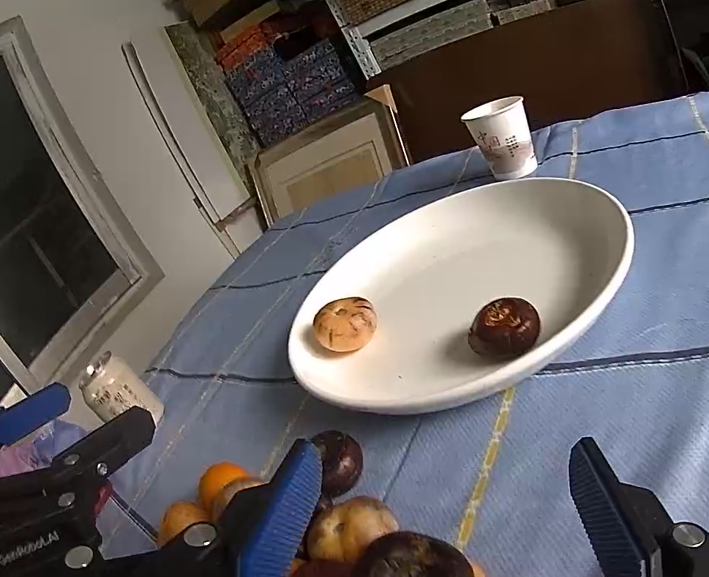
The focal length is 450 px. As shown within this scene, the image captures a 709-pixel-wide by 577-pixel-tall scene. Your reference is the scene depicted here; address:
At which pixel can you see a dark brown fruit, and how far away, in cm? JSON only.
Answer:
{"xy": [505, 327], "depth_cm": 23.0}

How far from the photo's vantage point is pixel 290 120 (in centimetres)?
165.3

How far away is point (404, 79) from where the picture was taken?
4.257 ft

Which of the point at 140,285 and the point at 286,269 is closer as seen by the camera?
the point at 286,269

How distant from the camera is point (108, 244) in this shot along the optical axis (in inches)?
54.29

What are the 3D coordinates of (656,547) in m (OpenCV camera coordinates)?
(0.052, 0.046, 0.057)

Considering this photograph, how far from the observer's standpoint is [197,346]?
537mm

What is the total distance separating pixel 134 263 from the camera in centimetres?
145.2

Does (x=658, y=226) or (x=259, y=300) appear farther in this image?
(x=259, y=300)

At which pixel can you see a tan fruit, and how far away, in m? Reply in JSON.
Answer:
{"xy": [346, 324], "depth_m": 0.313}

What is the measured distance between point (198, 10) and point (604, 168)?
5.622 ft

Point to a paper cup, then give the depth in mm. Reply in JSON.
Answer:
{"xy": [503, 135], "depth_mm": 443}

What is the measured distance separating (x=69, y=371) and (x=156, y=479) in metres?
1.07

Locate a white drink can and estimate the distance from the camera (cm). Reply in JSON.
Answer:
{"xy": [117, 392], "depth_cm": 40.1}

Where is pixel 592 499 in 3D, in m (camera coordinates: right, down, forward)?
(0.053, 0.048, 0.084)

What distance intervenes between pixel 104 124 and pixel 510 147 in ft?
4.64

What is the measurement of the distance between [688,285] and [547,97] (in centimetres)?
109.8

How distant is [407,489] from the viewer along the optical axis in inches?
8.34

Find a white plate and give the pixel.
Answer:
[598, 278]

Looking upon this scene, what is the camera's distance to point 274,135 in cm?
172.6

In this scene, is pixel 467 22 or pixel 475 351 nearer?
pixel 475 351

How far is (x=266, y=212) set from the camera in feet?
5.57
